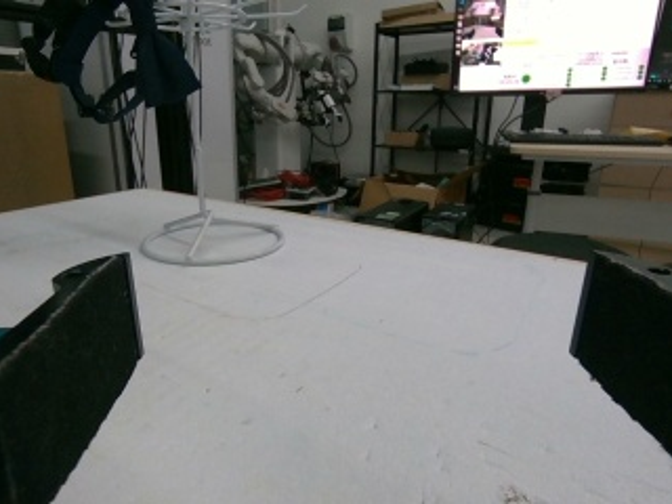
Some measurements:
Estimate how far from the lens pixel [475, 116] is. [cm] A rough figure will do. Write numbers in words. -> Two hundred ninety-three centimetres.
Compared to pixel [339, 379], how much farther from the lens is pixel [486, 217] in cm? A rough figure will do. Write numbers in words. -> Two hundred sixty-four centimetres.
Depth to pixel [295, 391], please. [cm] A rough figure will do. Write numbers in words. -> Twenty-two centimetres.
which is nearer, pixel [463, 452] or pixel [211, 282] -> Pixel [463, 452].
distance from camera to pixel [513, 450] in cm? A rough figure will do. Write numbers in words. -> Nineteen centimetres.
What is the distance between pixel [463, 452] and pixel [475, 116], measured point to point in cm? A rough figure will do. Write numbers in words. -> Three hundred one centimetres.
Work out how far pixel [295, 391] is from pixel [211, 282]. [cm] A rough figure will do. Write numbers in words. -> Sixteen centimetres.
